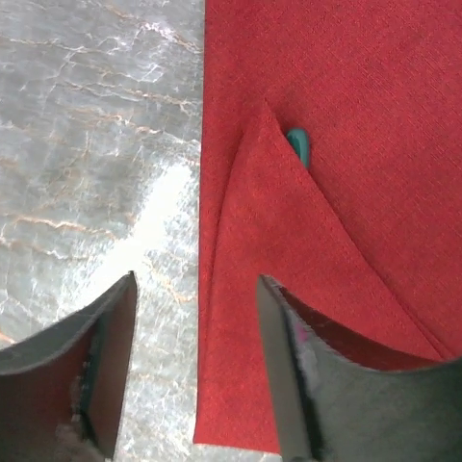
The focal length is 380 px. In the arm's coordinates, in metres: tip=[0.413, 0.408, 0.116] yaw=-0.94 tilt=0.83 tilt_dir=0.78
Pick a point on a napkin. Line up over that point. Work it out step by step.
Napkin: at (376, 96)
Where the gripper would land: (220, 258)
Gap right in the picture ≈ 0.093 m
Gap up in the picture ≈ 0.097 m
Picture right, in the arm's axes = (cos(yaw), sin(yaw)) = (cos(-0.94), sin(-0.94)) = (0.590, -0.808)
Picture up, in the arm's axes = (-sin(yaw), cos(yaw)) = (0.808, 0.590)
Move = gap right × picture right + gap up × picture up = 0.093 × (0.590, -0.808) + 0.097 × (0.808, 0.590) = (0.133, -0.018) m
Goal = tip + move = (0.413, 0.408) + (0.133, -0.018) = (0.546, 0.390) m
Length of the move = √(0.133² + (-0.018)²) = 0.134 m
Lined up to begin with (within 0.02 m)? 0.134 ≥ 0.02, so no
